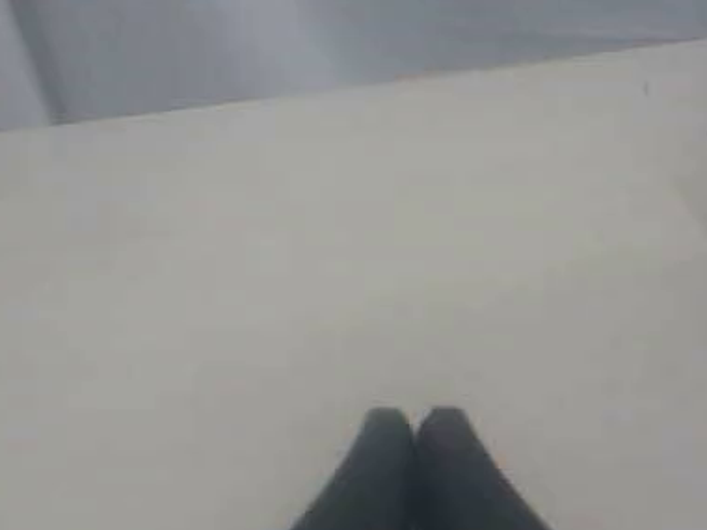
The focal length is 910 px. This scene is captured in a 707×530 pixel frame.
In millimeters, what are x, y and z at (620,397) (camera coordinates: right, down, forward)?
(111, 55, 374)

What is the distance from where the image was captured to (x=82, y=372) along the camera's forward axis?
17.09 inches

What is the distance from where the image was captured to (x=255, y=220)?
20.87 inches

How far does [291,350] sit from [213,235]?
0.395 feet

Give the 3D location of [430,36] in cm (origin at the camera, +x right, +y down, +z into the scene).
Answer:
(7.2, -21.2, 84.2)

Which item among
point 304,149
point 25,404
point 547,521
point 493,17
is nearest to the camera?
point 547,521

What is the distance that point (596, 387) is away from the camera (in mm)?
381

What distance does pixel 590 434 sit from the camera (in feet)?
1.179

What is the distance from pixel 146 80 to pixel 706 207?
557 millimetres

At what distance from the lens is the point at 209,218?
538mm

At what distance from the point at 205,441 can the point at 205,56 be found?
53.7 cm

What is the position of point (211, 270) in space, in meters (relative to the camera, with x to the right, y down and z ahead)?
(-0.075, 0.003, 0.491)

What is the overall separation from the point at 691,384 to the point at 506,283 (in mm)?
107

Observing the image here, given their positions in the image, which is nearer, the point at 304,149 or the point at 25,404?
the point at 25,404

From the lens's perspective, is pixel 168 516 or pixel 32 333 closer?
pixel 168 516

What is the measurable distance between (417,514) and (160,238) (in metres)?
0.445

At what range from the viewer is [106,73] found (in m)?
0.863

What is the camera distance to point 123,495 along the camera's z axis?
1.210 feet

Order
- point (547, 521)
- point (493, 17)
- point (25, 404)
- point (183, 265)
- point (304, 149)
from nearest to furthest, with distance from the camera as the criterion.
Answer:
point (547, 521) → point (25, 404) → point (183, 265) → point (304, 149) → point (493, 17)

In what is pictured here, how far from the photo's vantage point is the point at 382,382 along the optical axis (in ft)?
1.314

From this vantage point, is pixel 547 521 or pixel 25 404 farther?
pixel 25 404

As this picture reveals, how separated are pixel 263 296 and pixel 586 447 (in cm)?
18.5

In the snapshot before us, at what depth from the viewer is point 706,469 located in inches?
13.25
